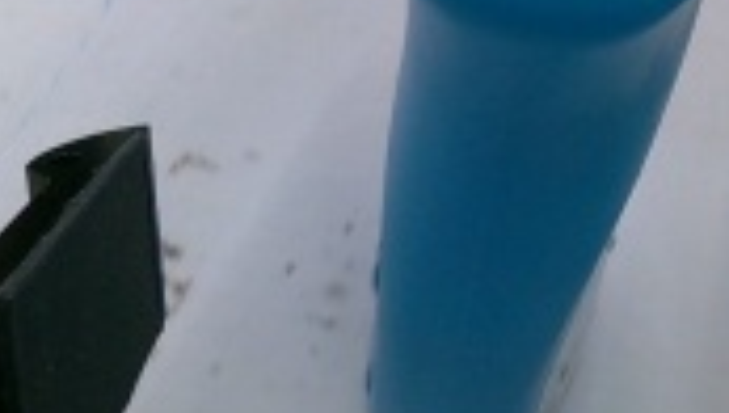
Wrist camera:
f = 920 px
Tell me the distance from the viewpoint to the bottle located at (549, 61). The camera is 0.124 metres from the bottle located at (549, 61).
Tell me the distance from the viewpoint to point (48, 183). The camera is 0.092 metres from point (48, 183).
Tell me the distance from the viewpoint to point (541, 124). The camera is 0.134 metres from point (541, 124).
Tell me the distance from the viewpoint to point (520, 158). The camera is 0.139 metres from point (520, 158).
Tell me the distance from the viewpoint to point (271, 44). The camera is 0.321 metres from point (271, 44).
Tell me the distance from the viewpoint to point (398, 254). The camera is 0.172 metres from point (398, 254).
